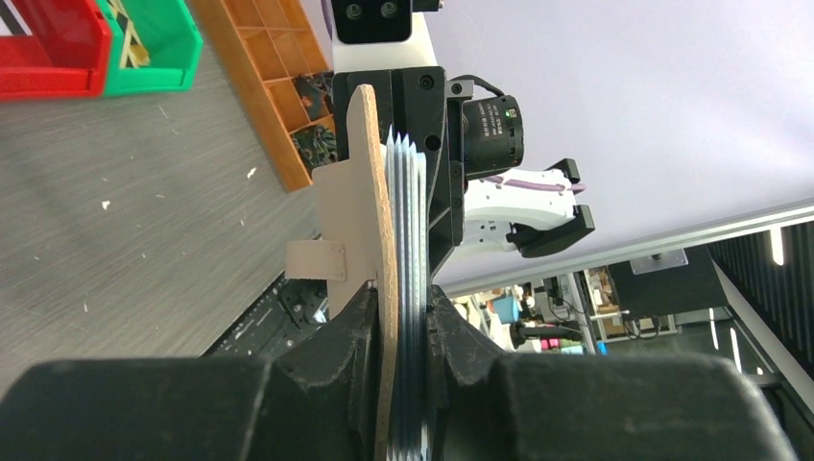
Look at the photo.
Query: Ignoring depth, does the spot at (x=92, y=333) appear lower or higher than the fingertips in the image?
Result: lower
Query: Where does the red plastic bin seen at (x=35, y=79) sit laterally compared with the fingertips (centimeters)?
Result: left 31.2 centimeters
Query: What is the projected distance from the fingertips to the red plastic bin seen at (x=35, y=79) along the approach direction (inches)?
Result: 9.5 inches
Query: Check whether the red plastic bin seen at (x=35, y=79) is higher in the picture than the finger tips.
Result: yes
